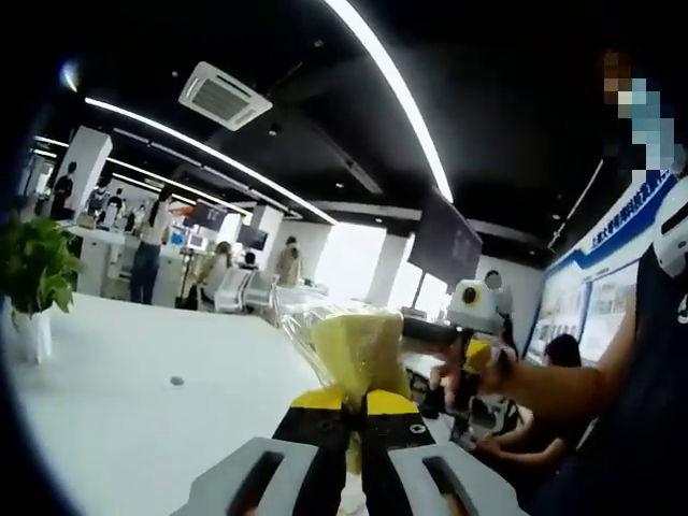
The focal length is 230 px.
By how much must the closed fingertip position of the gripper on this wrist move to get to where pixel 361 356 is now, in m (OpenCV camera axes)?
(0.006, -0.010, -0.012)

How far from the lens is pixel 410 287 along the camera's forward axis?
4.373m

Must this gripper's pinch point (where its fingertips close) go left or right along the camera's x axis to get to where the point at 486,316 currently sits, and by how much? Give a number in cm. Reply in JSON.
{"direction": "right", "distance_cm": 16.7}

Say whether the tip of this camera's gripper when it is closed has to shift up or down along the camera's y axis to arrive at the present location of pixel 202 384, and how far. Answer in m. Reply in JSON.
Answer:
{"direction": "down", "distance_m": 0.225}

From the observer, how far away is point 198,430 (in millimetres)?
290

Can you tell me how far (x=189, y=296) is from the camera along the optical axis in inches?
83.46

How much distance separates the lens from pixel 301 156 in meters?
3.098

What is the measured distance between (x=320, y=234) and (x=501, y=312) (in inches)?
216.76

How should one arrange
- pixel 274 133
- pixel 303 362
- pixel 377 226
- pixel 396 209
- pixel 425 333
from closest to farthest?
pixel 425 333 → pixel 303 362 → pixel 274 133 → pixel 396 209 → pixel 377 226

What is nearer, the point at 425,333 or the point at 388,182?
the point at 425,333

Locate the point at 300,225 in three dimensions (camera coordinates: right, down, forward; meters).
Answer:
(-1.489, -1.419, 5.891)

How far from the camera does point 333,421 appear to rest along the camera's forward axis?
77 millimetres

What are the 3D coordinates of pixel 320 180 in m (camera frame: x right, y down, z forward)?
(-0.631, -1.767, 3.812)

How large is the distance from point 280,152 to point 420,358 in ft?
11.372

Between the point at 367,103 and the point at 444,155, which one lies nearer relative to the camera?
the point at 367,103

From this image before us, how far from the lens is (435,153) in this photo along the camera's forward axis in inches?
66.87

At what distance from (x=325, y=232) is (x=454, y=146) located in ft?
13.067

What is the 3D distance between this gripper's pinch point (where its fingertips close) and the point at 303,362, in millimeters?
815

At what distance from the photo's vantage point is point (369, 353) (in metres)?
0.117

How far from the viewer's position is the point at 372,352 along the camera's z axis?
118 mm

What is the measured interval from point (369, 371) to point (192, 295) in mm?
2744

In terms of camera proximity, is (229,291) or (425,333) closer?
(425,333)

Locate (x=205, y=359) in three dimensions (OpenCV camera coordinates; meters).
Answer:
(-0.469, 0.255, 0.566)

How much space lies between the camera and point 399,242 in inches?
184.95

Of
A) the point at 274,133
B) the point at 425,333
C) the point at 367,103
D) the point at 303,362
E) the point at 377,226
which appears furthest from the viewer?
the point at 377,226

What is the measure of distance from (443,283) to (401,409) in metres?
0.972

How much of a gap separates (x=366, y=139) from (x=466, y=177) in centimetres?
133.2
